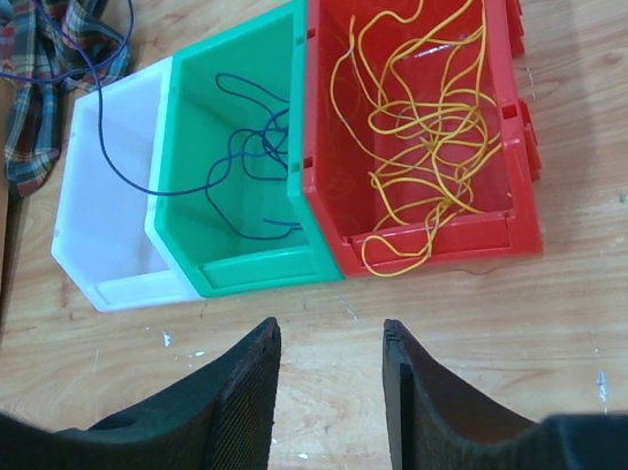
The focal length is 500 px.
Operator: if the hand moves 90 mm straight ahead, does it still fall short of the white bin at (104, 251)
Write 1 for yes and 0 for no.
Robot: 1
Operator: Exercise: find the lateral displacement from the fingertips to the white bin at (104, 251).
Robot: Best guess: 209 mm left.
